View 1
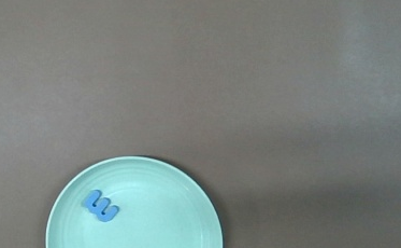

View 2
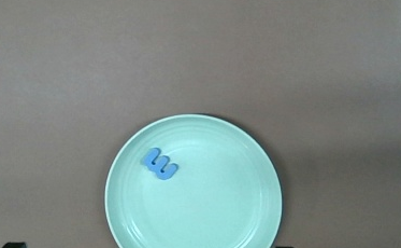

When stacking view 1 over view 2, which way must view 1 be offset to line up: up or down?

up

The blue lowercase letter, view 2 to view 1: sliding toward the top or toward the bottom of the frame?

toward the bottom

